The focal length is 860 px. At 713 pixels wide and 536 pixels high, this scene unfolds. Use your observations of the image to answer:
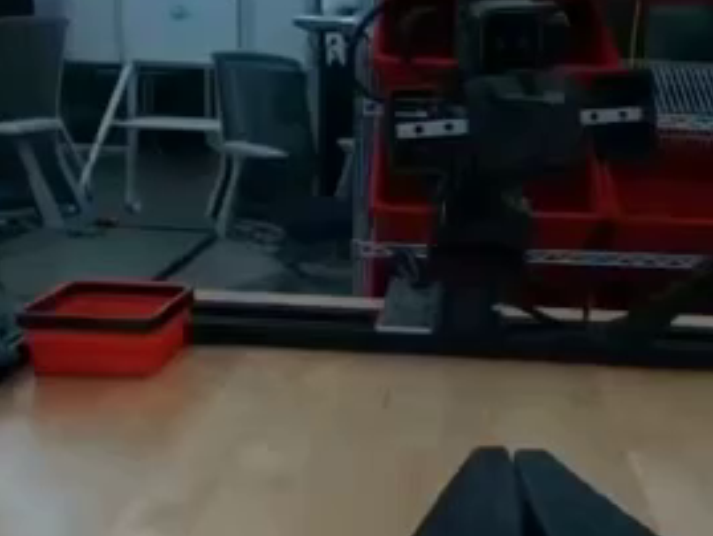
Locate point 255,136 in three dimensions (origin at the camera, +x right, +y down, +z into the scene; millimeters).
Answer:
(-375, -495, 3400)

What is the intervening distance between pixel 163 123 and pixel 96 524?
4786 millimetres

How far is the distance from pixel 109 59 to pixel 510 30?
4.744m

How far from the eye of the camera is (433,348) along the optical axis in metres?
0.757

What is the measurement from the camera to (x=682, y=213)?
2096 mm

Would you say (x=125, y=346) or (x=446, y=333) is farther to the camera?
(x=446, y=333)

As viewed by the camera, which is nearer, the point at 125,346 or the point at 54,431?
the point at 54,431

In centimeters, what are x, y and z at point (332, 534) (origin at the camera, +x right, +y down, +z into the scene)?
(-1.3, 14.6, 46.4)

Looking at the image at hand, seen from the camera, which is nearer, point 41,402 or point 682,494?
point 682,494

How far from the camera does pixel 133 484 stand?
522 mm

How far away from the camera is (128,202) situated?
4764 mm

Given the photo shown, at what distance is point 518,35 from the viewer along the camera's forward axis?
23.57 inches

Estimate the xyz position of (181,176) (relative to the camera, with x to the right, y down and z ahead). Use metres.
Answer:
(-1.021, -0.530, 5.290)

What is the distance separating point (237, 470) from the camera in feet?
1.775

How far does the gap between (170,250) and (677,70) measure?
2.505 meters

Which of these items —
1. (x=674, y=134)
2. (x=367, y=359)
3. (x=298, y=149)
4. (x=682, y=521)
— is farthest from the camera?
(x=298, y=149)

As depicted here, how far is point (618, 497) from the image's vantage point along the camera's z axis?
1.647 feet

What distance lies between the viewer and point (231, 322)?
0.791 meters

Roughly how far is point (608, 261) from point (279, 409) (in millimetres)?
1616

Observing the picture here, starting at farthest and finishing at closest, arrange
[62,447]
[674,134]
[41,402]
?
[674,134], [41,402], [62,447]

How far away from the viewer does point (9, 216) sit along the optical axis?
116.22 inches

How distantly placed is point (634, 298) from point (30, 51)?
2.222m

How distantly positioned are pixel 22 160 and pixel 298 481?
8.588ft
